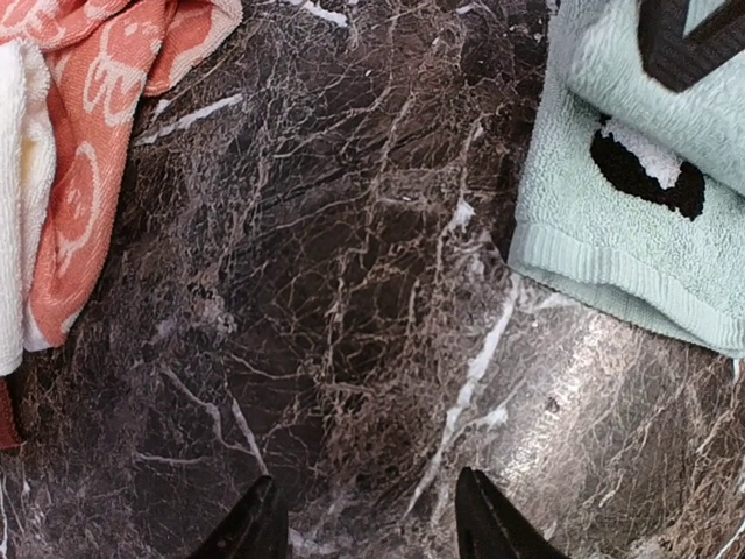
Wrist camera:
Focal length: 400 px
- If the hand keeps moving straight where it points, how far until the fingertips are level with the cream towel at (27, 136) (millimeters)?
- In the pointing direction, the distance still to close between the jaws and the cream towel at (27, 136) is 52 mm.
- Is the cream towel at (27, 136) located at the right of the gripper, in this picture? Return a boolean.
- False
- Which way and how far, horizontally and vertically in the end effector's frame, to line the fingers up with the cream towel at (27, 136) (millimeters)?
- The in-plane displacement from the gripper axis to the cream towel at (27, 136) amounts to 125 mm to the left and 93 mm up.
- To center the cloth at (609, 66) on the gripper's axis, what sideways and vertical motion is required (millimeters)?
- The in-plane displacement from the gripper axis to the cloth at (609, 66) amounts to 67 mm to the right and 107 mm up.
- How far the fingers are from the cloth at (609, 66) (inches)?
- Measured from the fingertips, the cloth at (609, 66) is 5.2 in away.
